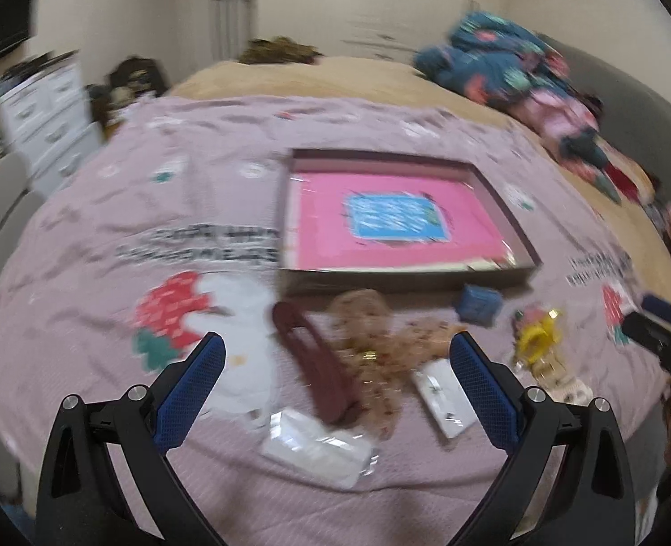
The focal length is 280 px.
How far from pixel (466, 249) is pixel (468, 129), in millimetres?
449mm

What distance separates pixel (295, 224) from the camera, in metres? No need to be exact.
0.32m

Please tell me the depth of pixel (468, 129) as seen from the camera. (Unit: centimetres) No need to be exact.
57cm

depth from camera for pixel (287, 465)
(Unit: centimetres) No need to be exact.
16cm

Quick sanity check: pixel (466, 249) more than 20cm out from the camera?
yes

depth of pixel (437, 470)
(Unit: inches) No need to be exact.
6in

